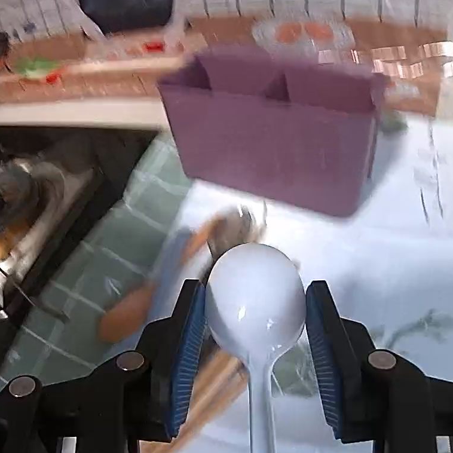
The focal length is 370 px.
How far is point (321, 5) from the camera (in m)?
0.361
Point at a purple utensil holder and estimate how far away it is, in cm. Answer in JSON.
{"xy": [287, 131], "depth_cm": 26.9}
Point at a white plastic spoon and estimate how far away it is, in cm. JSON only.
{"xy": [254, 287], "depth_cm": 11.7}
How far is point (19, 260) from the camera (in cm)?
30.4
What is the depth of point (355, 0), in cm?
34.5
